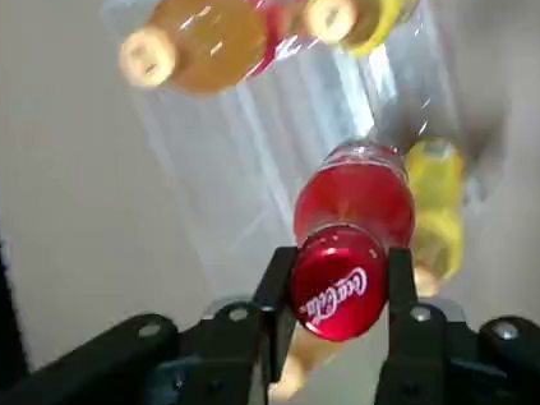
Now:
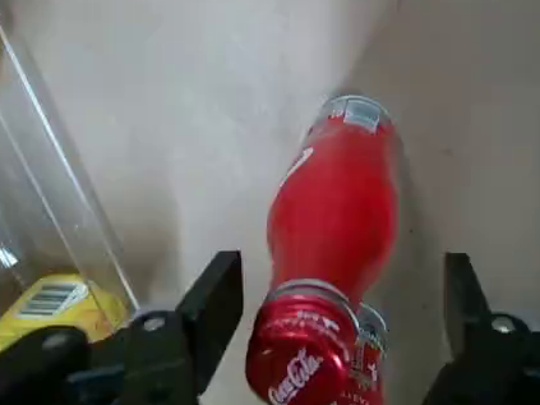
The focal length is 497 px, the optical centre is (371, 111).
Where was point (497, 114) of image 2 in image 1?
out of view
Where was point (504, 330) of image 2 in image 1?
on the gripper
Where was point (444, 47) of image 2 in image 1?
out of view
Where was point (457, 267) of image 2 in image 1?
on the gripper
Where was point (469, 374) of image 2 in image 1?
on the gripper
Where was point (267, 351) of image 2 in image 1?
moved
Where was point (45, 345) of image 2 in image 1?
on the gripper
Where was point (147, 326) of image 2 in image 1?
on the gripper
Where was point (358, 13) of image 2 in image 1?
out of view
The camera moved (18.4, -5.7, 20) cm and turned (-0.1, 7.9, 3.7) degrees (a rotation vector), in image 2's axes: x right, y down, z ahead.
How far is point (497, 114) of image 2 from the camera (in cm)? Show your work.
Same point in image 1: out of view, so can't triangulate
Depth by eye: about 29.4 cm
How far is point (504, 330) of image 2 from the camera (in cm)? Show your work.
Same point in image 1: it moves with the camera, so can't triangulate
Depth by eye: about 10.0 cm
